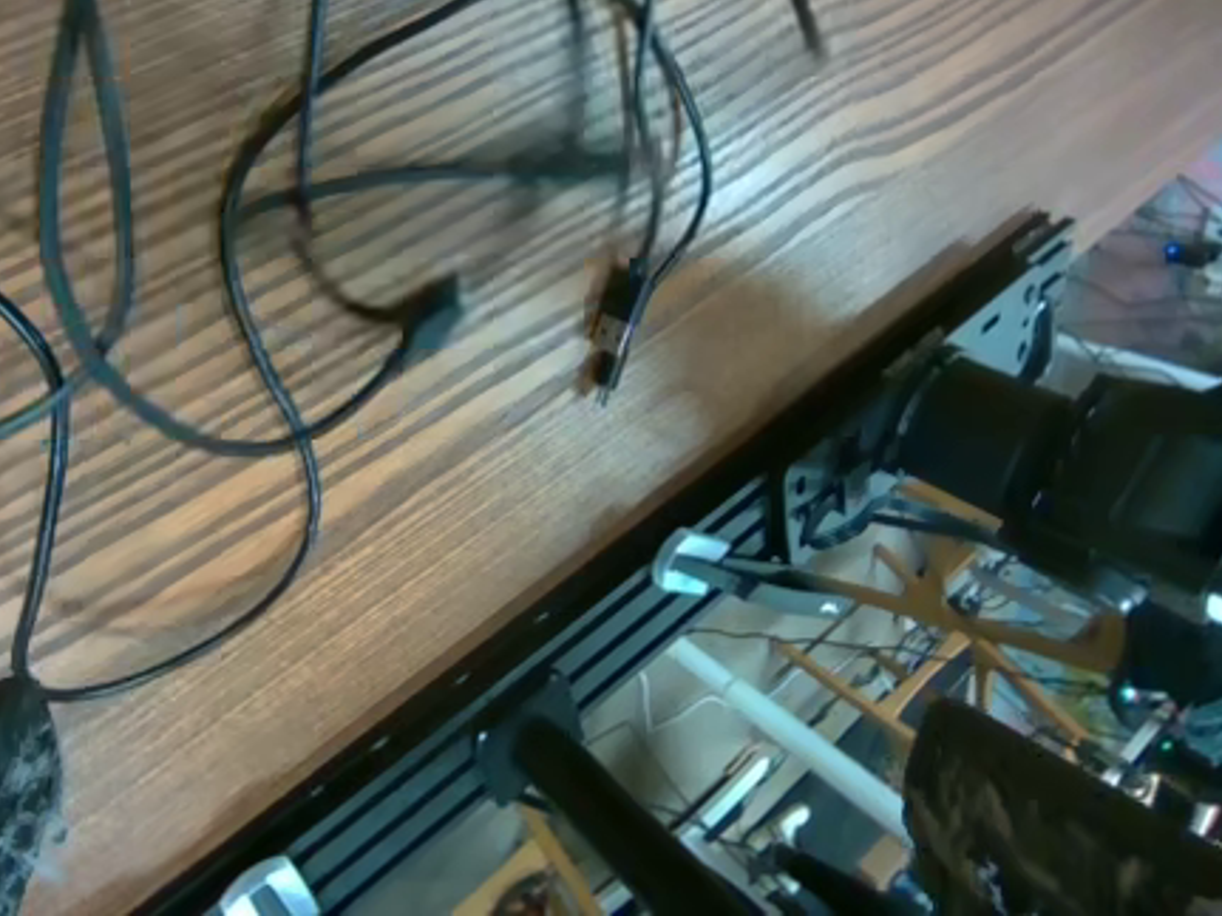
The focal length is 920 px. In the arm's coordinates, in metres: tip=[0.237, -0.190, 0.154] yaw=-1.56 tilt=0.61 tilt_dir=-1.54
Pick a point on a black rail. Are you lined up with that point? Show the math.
Black rail: pixel (710, 537)
Where the gripper would land if it went straight down: (89, 291)
Gap right in the image ≈ 0.223 m
Gap up in the image ≈ -0.145 m
Image right, in the arm's axes = (cos(yaw), sin(yaw)) = (cos(-1.56), sin(-1.56)) = (0.011, -1.000)
Image up, in the arm's axes = (-sin(yaw), cos(yaw)) = (1.000, 0.011)
Move = gap right · image right + gap up · image up = 0.223 · (0.011, -1.000) + (-0.145) · (1.000, 0.011) = (-0.143, -0.225) m
New position = tip + move = (0.237, -0.190) + (-0.143, -0.225) = (0.094, -0.415) m
Distance to move = √((-0.143)² + (-0.225)²) = 0.267 m
Lined up (within 0.02 m)? 0.267 ≥ 0.02, so no
